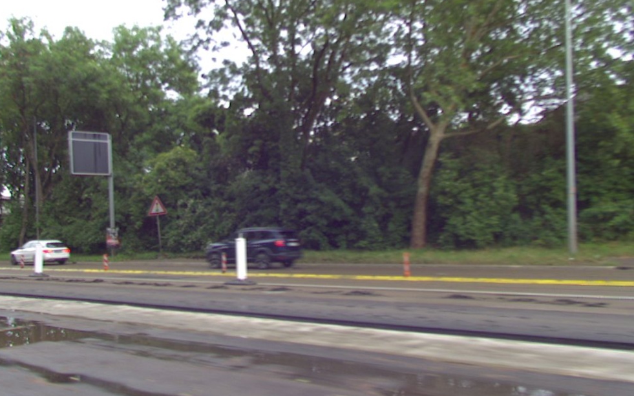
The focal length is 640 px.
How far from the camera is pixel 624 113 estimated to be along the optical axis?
79.9 feet

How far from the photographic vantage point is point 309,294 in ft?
48.4

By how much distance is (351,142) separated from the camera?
29983mm

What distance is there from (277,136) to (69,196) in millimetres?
17853

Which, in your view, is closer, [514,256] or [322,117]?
[514,256]

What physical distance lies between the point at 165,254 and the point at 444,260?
18.2 metres

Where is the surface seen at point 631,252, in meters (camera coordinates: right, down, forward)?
(10.11, 1.76, 21.96)

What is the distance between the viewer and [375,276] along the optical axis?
21.5 metres

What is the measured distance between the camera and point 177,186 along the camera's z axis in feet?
119

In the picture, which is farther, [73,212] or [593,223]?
[73,212]

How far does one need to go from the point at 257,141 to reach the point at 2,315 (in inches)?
899

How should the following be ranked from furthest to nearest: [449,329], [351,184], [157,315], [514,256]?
[351,184]
[514,256]
[157,315]
[449,329]

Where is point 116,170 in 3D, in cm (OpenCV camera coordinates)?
(-1328, -181, 4177)

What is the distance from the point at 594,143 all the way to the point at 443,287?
38.7ft

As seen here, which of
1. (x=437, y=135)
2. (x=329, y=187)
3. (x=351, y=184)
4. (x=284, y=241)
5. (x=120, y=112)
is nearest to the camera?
(x=284, y=241)

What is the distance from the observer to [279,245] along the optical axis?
25301mm

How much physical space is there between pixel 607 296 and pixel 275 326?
21.7ft

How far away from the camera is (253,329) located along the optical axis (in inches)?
413

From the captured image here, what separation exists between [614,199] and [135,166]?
26915 millimetres

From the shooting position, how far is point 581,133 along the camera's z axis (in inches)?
1022

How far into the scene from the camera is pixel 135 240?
38.6 meters

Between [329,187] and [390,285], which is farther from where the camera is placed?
[329,187]

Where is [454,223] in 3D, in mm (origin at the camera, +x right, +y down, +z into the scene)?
(5306, 974, 25806)
